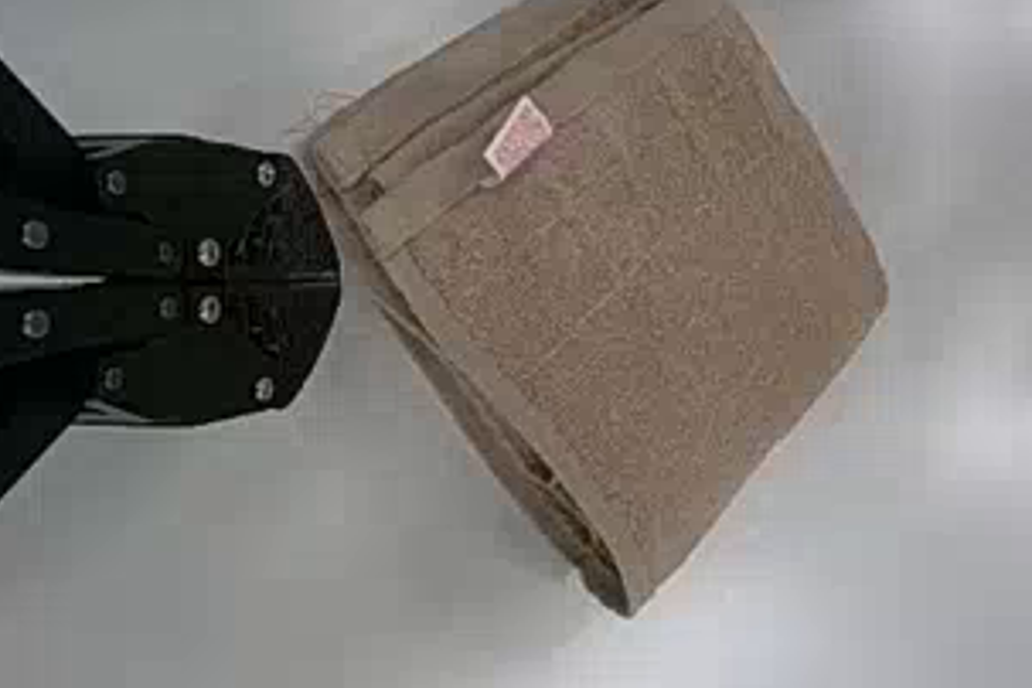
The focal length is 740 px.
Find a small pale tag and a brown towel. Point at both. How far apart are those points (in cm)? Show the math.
Small pale tag: pixel (529, 131), depth: about 24.4 cm
Brown towel: pixel (631, 291), depth: about 26.7 cm
Difference across the image: about 6.4 cm
Depth difference = 26.7 - 24.4 = 2.3 cm
Total distance = sqrt(difference across the image^2 + depth difference^2) = sqrt(6.4^2 + 2.3^2) = 6.8 cm
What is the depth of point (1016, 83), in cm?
54.4
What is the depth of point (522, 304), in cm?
24.2
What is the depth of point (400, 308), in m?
0.233
